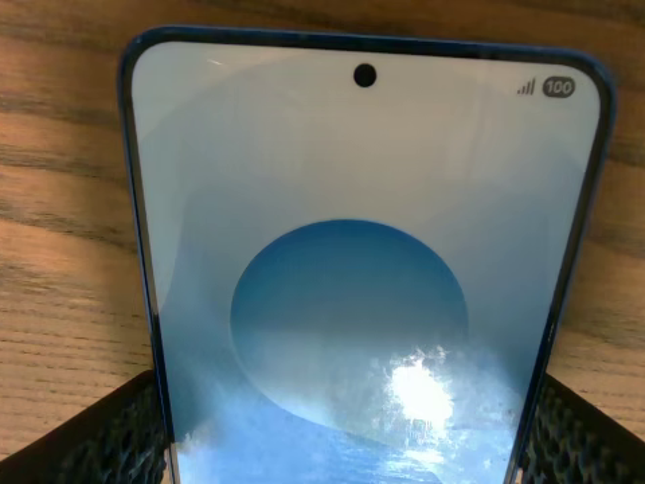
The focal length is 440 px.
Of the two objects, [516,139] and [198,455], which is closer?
[516,139]

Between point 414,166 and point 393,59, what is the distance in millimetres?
16

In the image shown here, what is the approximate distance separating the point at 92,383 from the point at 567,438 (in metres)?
0.10

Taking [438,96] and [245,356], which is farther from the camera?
[245,356]

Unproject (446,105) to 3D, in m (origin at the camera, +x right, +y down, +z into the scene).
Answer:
(0.019, -0.021, 0.065)

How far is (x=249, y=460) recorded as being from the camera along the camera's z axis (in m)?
0.10

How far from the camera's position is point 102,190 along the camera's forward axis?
8.3cm

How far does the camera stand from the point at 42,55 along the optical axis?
7.5cm

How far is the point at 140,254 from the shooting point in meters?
0.08

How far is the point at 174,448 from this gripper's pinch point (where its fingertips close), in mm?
39

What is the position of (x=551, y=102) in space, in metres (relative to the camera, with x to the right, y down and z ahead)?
(0.035, -0.021, 0.064)

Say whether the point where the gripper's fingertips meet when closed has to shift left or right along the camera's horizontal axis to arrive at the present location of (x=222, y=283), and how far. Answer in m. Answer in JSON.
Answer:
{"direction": "left", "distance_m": 0.023}

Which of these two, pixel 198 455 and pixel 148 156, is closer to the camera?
pixel 148 156

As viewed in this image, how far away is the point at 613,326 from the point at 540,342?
2.0 cm

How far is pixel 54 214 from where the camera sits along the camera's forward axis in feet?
0.28

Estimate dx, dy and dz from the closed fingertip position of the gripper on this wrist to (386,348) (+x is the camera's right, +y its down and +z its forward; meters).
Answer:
(0.007, -0.014, -0.013)

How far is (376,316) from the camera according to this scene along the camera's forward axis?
3.13 inches

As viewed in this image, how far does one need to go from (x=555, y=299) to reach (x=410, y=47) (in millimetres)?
51

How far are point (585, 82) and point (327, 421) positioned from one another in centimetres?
7.6

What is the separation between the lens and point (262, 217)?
0.07 meters

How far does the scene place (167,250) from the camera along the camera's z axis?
3.10 inches

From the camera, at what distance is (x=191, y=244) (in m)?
0.08

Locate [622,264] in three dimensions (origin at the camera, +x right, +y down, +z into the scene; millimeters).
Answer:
(58, 4, 81)

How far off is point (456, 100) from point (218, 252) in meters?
0.05
